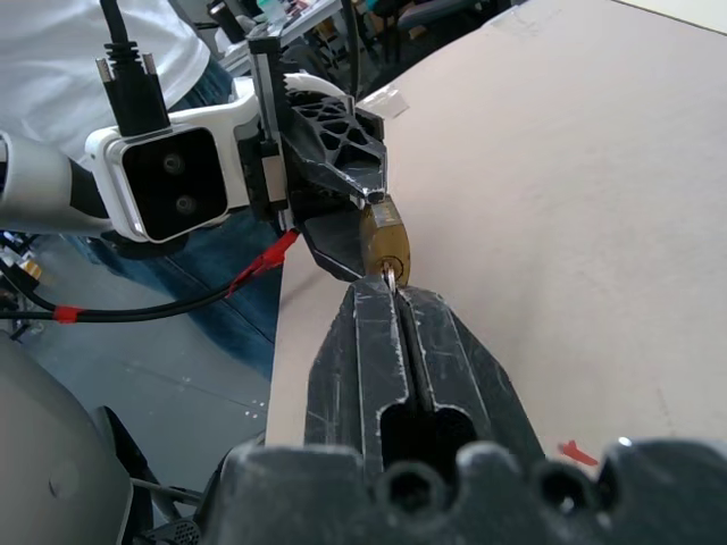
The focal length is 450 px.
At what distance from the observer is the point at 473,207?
33.4 cm

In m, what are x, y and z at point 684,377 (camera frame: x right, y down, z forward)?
(0.135, 0.044, 0.186)

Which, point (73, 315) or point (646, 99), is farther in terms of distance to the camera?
point (646, 99)

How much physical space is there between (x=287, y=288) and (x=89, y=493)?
19.5 cm

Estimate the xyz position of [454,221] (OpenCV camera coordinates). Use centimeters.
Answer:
(7.0, -3.6, 33.3)

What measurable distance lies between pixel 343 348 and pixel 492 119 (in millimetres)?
392

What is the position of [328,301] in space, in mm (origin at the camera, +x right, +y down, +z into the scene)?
(-23, 23, 343)

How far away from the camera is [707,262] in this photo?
214 millimetres

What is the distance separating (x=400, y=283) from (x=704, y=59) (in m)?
0.340

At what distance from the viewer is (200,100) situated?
599mm

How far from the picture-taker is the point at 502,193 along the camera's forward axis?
32.7 centimetres

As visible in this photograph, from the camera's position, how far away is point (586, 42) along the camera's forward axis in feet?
1.376

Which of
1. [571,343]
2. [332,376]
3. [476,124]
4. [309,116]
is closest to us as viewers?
[332,376]

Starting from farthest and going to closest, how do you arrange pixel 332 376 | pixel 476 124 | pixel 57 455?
pixel 476 124, pixel 57 455, pixel 332 376

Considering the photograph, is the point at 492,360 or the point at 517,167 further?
the point at 517,167

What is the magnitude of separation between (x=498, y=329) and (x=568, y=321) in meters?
0.036

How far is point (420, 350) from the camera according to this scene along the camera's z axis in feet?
0.226

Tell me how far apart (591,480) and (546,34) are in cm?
53.1

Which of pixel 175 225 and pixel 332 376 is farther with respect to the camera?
pixel 175 225

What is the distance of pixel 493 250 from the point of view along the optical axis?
0.292m

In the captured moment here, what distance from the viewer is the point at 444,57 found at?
57.8 cm

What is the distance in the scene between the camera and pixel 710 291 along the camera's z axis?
0.668 ft

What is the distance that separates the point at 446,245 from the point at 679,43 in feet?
0.792
